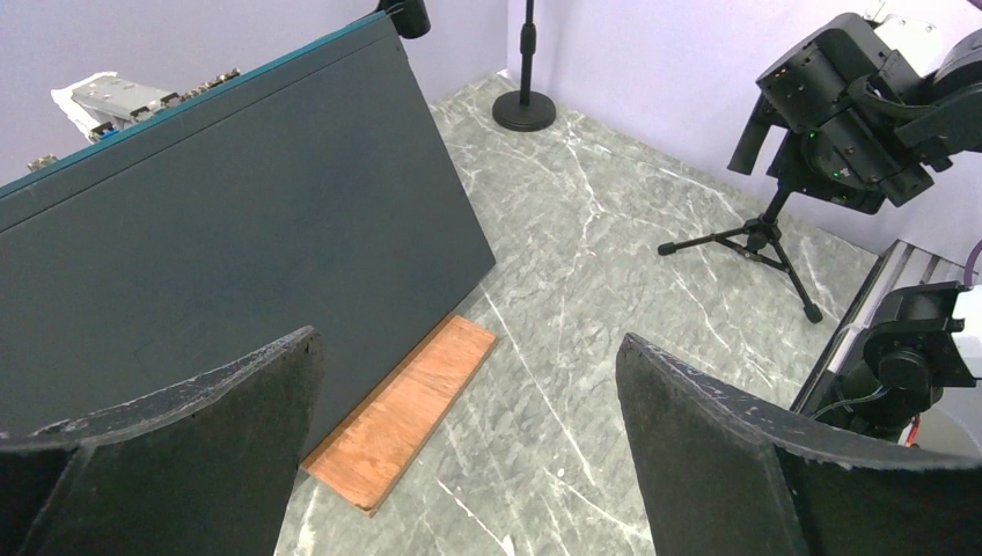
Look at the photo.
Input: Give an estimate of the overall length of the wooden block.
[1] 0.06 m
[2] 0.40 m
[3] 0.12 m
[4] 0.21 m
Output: 4
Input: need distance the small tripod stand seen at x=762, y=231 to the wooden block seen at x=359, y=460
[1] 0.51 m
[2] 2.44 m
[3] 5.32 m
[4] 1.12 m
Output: 1
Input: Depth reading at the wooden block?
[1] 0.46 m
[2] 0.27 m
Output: 1
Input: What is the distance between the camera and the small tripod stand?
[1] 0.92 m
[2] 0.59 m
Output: 2
